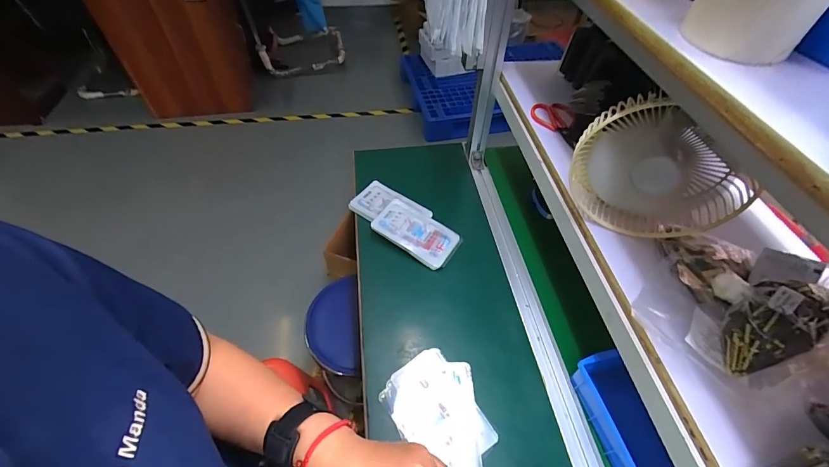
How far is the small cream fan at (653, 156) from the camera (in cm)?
46.1
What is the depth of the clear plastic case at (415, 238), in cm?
77.0
